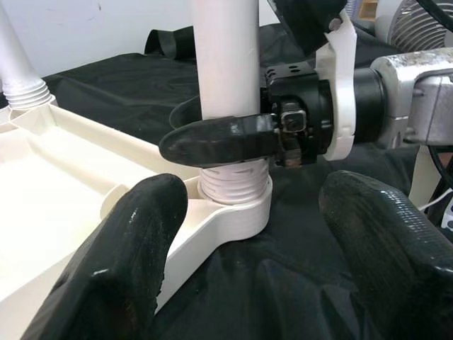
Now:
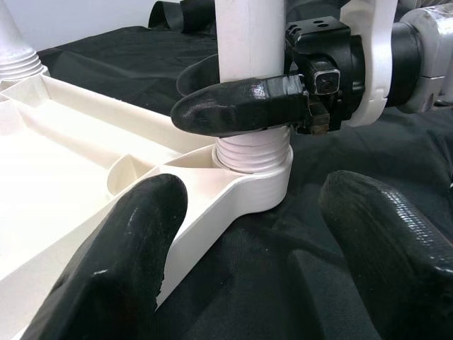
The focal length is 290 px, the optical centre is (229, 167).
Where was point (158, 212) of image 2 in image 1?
on the gripper
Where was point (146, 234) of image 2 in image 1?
on the gripper
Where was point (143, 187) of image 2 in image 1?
on the gripper
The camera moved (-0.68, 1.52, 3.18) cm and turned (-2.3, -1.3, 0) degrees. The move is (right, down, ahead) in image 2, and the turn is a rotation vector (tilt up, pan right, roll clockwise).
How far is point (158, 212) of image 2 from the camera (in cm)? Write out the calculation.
Match in image 1: it moves with the camera, so can't triangulate
Estimated depth ≈ 7.7 cm
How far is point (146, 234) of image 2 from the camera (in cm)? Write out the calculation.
Match in image 1: it moves with the camera, so can't triangulate
Estimated depth ≈ 6.8 cm
